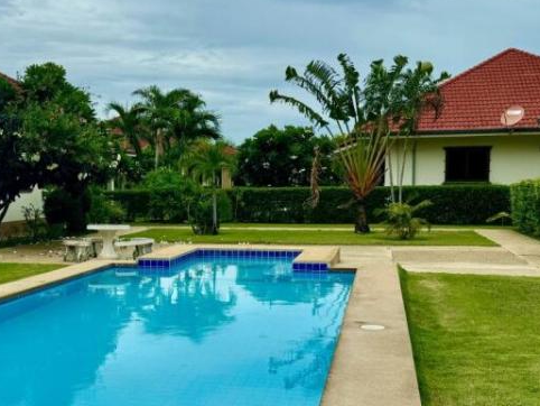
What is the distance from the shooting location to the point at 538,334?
8.30 m

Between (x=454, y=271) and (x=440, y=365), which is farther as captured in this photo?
(x=454, y=271)

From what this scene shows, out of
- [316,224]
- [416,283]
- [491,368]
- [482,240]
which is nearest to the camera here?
[491,368]

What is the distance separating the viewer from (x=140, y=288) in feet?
41.8

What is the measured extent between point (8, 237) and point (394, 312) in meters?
16.0

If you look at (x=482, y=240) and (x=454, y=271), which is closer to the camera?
(x=454, y=271)

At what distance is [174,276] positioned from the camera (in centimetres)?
1434

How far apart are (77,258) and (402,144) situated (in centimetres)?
1681

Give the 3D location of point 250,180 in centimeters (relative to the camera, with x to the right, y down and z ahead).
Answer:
(-115, -124, 3925)

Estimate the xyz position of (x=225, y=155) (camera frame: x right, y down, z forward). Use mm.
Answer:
(-1512, -1574, 23640)

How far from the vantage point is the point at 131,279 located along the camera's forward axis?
13.7 metres

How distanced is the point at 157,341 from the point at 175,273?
5896mm

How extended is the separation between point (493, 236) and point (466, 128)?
7104 mm

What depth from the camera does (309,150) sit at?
37.9 meters

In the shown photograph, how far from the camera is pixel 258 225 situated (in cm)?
2700

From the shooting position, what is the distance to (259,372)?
24.5ft

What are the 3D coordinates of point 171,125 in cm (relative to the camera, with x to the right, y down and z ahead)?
(-560, -440, 3987)

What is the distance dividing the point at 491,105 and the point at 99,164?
58.6 feet

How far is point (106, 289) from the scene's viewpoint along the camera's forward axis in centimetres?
1245

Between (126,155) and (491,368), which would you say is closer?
(491,368)

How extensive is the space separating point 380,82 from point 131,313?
1410 cm

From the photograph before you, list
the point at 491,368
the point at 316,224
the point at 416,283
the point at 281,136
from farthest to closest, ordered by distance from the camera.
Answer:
the point at 281,136
the point at 316,224
the point at 416,283
the point at 491,368

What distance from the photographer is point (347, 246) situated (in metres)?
19.1
